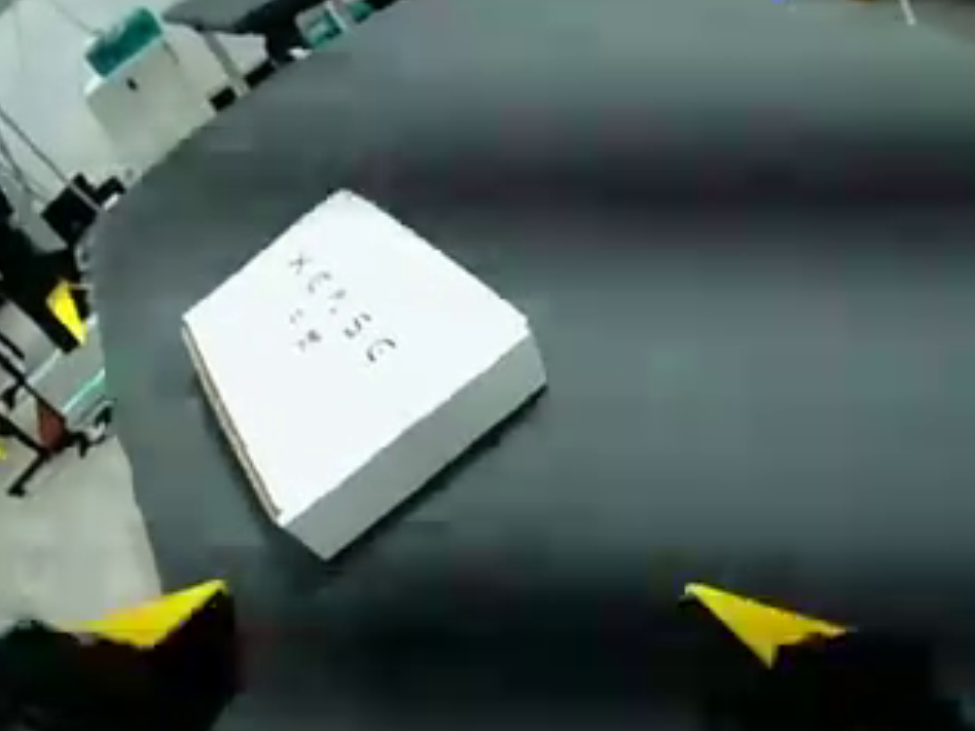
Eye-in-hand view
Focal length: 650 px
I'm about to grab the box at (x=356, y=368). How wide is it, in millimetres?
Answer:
I'd put it at 152 mm.
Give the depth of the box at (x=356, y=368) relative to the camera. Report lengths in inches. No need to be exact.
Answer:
It's 12 in away.
